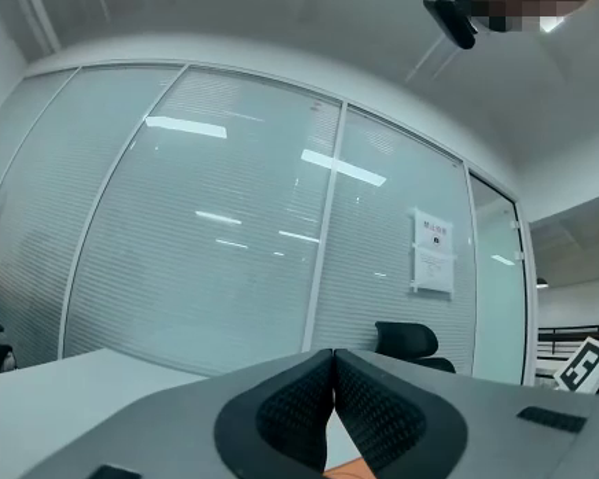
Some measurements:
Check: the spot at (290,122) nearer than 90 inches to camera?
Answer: yes
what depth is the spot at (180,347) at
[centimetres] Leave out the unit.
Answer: 78.0
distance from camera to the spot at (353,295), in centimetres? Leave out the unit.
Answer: 96.7
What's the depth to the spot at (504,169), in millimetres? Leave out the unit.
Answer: 1693
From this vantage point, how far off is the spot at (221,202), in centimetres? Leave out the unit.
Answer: 99.0
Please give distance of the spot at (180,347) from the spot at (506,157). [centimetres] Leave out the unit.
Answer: 362.4
